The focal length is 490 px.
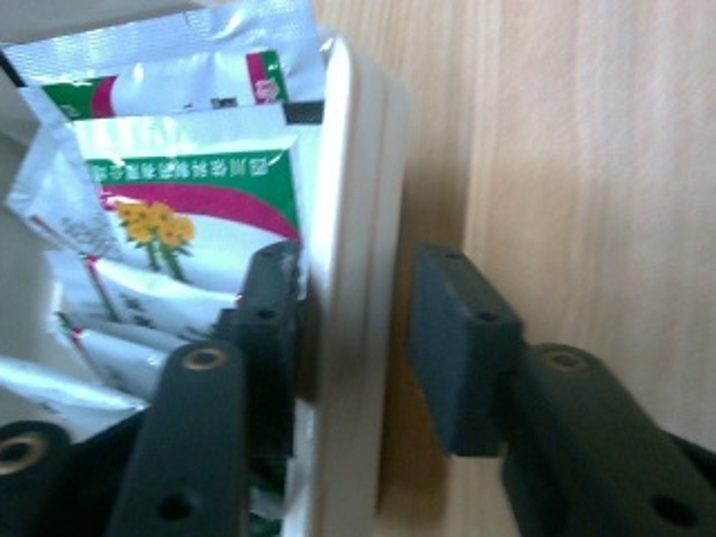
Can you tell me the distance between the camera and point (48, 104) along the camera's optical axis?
0.099 m

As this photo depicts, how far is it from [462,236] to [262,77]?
0.074 meters

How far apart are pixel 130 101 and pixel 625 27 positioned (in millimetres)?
106

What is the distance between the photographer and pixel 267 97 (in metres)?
0.085

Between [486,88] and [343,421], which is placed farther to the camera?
[486,88]

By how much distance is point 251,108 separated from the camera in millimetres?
87

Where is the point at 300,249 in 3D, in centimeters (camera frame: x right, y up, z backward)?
(-1.1, 0.4, -9.5)

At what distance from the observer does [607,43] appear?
11.3 centimetres

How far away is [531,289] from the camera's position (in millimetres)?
119

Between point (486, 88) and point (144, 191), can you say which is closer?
point (144, 191)

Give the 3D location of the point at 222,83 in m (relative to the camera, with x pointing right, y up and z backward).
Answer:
(-0.025, 0.034, -0.086)

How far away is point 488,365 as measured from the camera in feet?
0.247

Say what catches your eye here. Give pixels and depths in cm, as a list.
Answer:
- sachets (195, 191): 9.7 cm

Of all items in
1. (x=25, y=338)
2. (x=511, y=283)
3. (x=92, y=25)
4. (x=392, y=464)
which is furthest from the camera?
(x=25, y=338)

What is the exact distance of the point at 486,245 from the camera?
130mm

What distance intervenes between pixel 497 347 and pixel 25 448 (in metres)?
0.064

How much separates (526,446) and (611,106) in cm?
8.1

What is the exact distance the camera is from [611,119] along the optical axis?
110 mm
